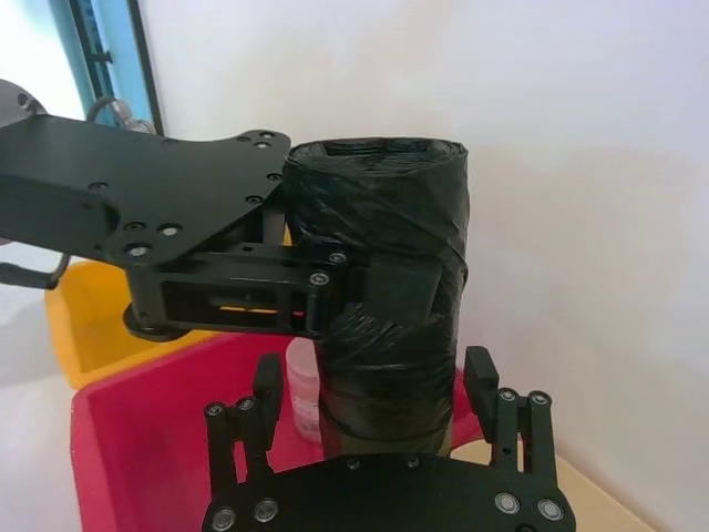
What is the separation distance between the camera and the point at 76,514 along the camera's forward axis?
305 mm

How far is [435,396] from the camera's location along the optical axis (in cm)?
13.9

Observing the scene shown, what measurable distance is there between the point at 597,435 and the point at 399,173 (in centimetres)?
23.2

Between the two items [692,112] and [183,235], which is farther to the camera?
[692,112]

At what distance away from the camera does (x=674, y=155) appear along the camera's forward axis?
0.177 m

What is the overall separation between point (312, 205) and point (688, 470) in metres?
0.232

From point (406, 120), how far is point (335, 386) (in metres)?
0.218

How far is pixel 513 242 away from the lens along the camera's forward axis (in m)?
0.260

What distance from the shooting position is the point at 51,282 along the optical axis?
0.563ft

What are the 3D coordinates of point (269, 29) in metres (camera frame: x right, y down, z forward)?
(-0.082, -0.226, 0.411)

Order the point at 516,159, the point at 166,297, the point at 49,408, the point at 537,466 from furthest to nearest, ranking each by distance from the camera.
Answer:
1. the point at 49,408
2. the point at 516,159
3. the point at 537,466
4. the point at 166,297

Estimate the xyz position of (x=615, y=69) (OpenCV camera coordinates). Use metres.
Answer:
(0.112, -0.085, 0.185)

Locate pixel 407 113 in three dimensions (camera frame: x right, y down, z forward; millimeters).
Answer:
(35, -105, 299)

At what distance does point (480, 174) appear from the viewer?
0.264 metres

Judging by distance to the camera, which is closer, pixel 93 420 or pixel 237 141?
pixel 237 141

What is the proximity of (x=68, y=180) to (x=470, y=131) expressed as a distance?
21.2 cm

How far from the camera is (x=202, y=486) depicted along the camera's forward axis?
1.044 ft

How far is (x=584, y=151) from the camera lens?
0.207 m

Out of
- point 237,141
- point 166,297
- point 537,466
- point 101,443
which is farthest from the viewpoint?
point 101,443

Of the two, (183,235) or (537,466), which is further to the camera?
(537,466)

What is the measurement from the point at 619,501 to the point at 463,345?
13.1 cm

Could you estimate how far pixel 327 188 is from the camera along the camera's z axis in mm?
105

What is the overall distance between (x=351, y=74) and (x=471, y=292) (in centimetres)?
18.8
